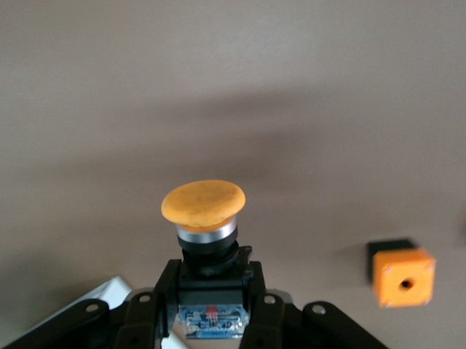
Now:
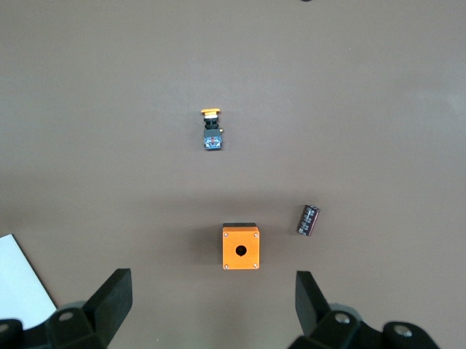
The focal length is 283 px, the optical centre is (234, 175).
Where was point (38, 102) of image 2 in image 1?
[110, 121]
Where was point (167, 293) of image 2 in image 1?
hidden
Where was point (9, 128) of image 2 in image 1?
[82, 159]
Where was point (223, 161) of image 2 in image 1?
[369, 166]
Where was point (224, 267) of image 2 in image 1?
[383, 303]
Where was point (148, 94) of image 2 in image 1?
[259, 87]
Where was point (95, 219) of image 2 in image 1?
hidden
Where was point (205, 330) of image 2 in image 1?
out of view
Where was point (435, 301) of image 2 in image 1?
out of view
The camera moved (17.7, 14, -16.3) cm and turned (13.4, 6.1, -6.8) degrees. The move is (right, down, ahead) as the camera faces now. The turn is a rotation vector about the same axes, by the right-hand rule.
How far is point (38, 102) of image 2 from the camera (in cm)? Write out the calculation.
Same point in image 1: (110, 121)
Lens distortion: small
Without the rotation = (110, 121) rotated by (-13.4, -6.1, 6.8) degrees = (79, 170)
Parallax in y = 170 - 102 = 68 px
Pixels from centre = 170 - 175 = -5 px
Depth = (focal length * move down - pixels from centre * move ahead) / parallax = (283 * 14 - (-5) * (-16.3)) / 68 = (3962 - 81.5) / 68 = 3880.5 / 68 = 57.1 cm
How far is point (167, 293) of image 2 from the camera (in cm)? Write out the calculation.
Same point in image 1: hidden, so can't triangulate
Depth by eye ≈ 62.4 cm
